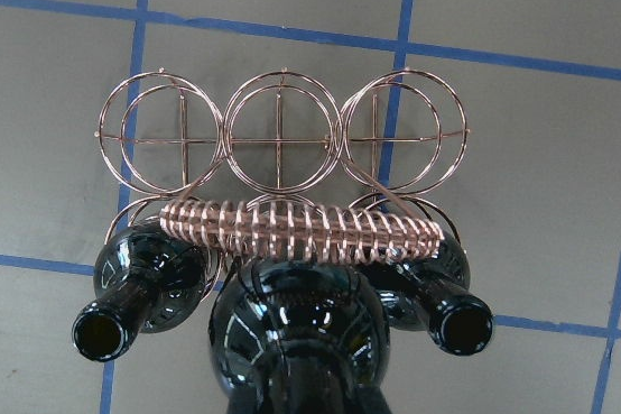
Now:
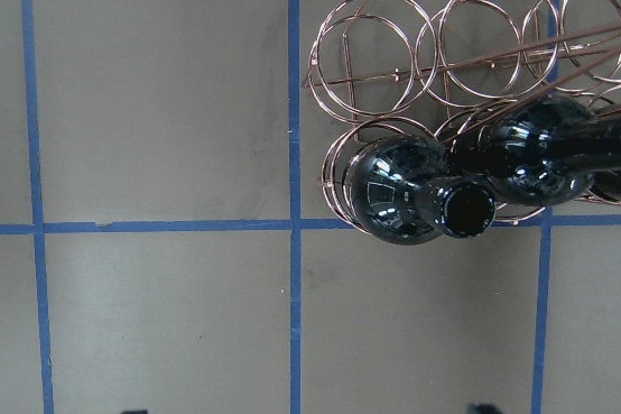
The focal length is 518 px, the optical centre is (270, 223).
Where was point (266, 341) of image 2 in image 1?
[77, 384]
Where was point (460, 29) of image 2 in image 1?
[300, 108]
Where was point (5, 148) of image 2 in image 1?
out of view
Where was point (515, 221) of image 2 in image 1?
hidden
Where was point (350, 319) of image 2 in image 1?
[162, 373]
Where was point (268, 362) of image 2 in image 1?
[77, 405]
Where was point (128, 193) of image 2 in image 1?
out of view
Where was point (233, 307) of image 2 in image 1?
[48, 347]
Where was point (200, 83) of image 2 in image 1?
[36, 124]
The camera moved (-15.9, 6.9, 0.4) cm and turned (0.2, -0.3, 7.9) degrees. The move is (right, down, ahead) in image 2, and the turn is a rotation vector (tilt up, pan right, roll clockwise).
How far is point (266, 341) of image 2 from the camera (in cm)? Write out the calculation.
Match in image 1: (77, 384)
Lens distortion: small
Without the rotation = (77, 384) rotated by (-0.2, 0.3, -7.9) degrees = (104, 410)
Disparity in x = 104 - 266 = -162 px
Pixels from centre = 104 - 270 = -166 px
Depth = (focal length × move right - pixels from centre × move ahead) / disparity = (518 × (-15.9) - (-166) × 0.4) / (-162) = (-8236.2 - (-66.4)) / (-162) = -8169.8 / (-162) = 50.4 cm
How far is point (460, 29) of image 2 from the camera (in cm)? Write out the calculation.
Match in image 1: (300, 108)
Lens distortion: small
Without the rotation = (300, 108) rotated by (-0.2, 0.3, -7.9) degrees = (287, 107)
Disparity in x = 287 - 460 = -173 px
Pixels from centre = 287 - 270 = 17 px
Depth = (focal length × move right - pixels from centre × move ahead) / disparity = (518 × (-15.9) - 17 × 0.4) / (-173) = (-8236.2 - 6.8) / (-173) = -8243 / (-173) = 47.6 cm
